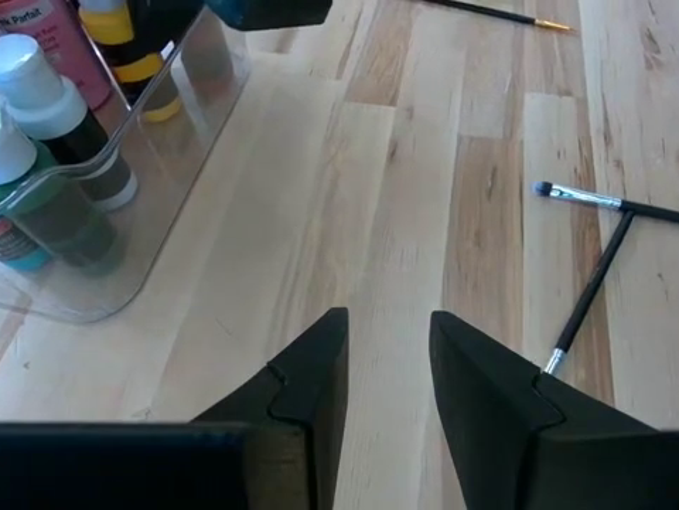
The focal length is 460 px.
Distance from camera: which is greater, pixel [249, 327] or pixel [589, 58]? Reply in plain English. Looks like pixel [589, 58].
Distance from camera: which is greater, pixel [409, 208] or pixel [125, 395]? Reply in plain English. Looks like pixel [409, 208].
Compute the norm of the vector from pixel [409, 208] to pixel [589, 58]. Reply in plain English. I'd say 7.8 inches.
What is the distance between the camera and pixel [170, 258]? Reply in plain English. Roughly 10.6 inches.
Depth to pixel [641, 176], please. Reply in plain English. 11.1 inches, roughly.
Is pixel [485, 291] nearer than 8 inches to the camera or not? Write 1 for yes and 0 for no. 0
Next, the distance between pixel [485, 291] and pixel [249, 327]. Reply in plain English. Just about 5.1 inches.
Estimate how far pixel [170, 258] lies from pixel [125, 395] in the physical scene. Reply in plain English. Around 3.1 inches.
